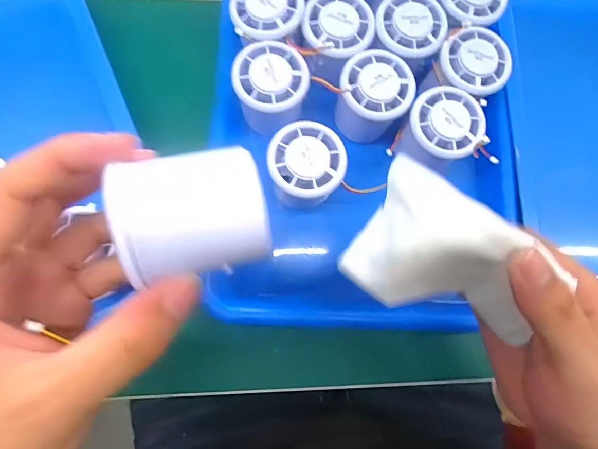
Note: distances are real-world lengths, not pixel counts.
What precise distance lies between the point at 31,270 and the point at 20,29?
29.3 centimetres

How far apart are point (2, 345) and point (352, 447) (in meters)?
0.281

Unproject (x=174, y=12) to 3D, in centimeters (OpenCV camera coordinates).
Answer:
(-12.1, -20.6, 35.9)

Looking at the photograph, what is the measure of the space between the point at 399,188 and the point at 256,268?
0.144 meters

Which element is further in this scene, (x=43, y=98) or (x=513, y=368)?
(x=43, y=98)

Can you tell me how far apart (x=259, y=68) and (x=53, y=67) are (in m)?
0.221

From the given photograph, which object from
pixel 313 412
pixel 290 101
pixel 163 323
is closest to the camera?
pixel 163 323

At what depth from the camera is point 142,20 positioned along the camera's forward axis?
0.351 m

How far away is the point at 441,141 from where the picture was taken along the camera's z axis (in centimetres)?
27.3

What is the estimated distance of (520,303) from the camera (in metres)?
0.170

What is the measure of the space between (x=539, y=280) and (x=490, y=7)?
24.6 centimetres

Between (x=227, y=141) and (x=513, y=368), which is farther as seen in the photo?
(x=227, y=141)

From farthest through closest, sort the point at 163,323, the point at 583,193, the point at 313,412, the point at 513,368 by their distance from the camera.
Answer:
the point at 583,193 → the point at 313,412 → the point at 513,368 → the point at 163,323

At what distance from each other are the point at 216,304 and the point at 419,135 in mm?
197

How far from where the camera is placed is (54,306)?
0.169 m

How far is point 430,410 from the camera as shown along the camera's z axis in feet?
1.206

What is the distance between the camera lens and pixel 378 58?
28.1cm

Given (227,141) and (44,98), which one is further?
(44,98)

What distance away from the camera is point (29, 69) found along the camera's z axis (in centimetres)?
35.0

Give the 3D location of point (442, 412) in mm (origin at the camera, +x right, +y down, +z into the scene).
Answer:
(145, 188, 370)

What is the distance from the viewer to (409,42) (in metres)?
0.286

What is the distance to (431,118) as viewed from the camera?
0.902 feet

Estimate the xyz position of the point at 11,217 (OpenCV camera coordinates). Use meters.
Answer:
(-0.106, -0.003, 0.137)
